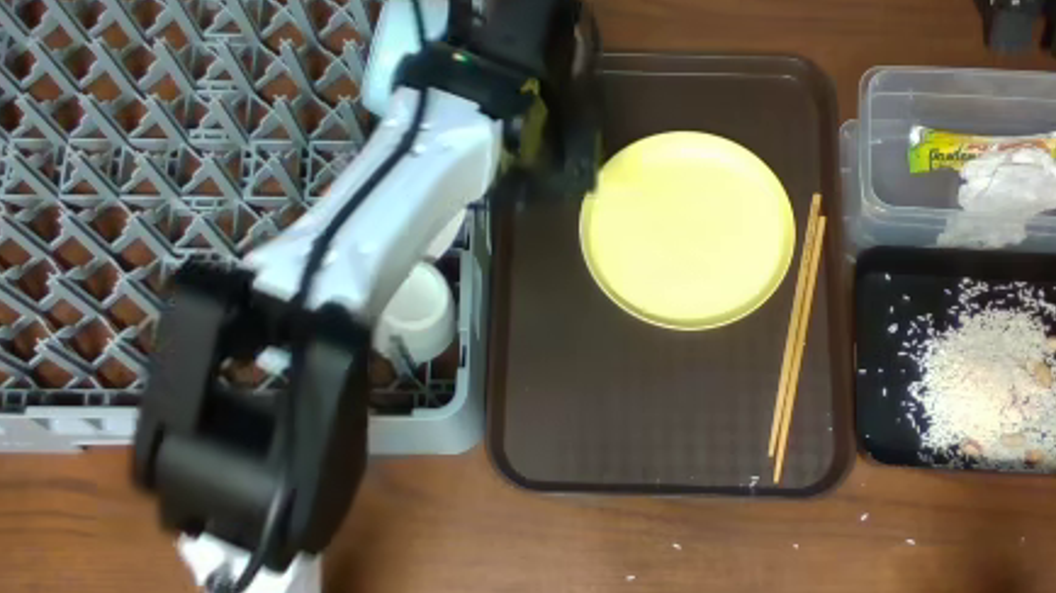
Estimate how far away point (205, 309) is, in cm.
49.0
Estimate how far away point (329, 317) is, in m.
0.489
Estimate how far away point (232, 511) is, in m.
0.518
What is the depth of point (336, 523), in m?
0.544
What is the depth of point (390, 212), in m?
0.552
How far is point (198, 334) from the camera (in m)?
0.494
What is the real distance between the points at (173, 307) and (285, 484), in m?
0.094
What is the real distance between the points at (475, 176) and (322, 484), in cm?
20.6
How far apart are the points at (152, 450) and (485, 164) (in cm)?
23.6
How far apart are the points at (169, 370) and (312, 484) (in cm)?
8.3
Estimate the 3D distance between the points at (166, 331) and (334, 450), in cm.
9.2
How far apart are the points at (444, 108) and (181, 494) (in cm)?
24.8
